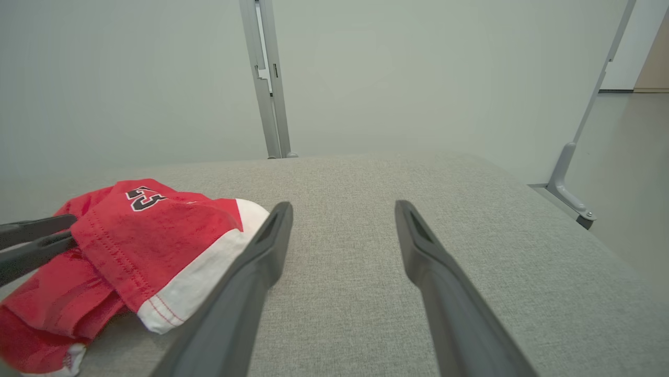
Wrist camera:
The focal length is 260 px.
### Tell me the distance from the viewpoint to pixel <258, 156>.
about 83.0 centimeters

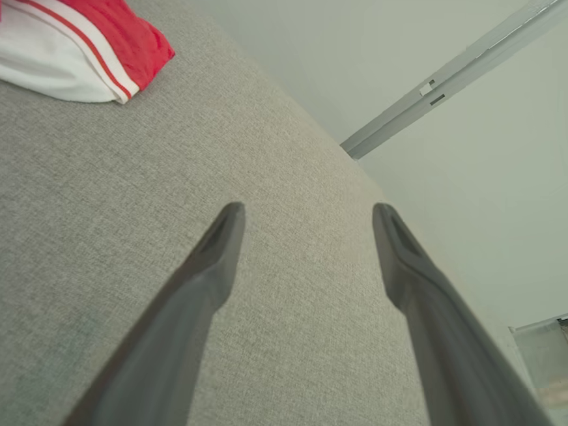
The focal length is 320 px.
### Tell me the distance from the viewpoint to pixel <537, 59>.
about 60.2 centimeters

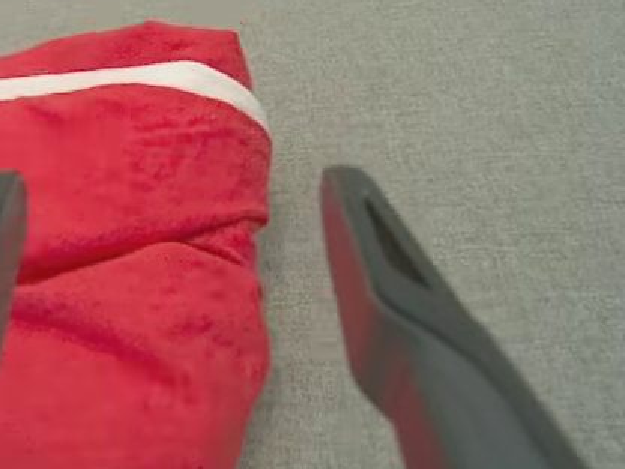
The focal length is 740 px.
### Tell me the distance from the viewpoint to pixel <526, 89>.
about 30.8 centimeters

